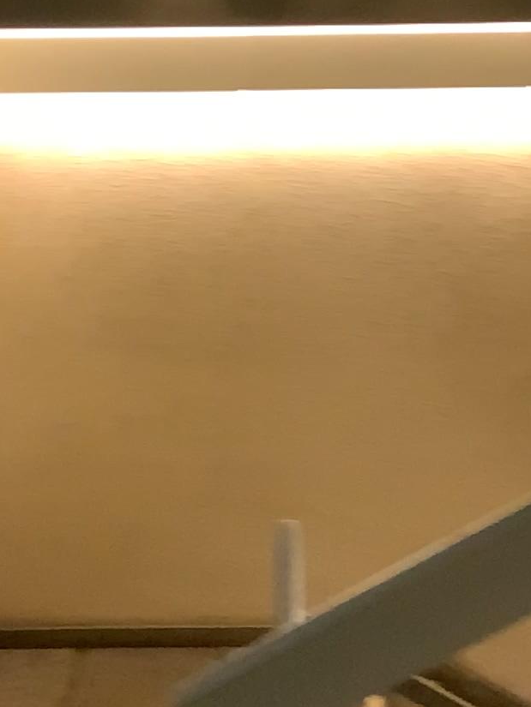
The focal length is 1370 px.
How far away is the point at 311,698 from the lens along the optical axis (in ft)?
3.92

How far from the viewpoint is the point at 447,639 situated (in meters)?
1.15

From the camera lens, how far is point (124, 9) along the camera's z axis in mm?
3874

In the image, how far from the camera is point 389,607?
117 centimetres
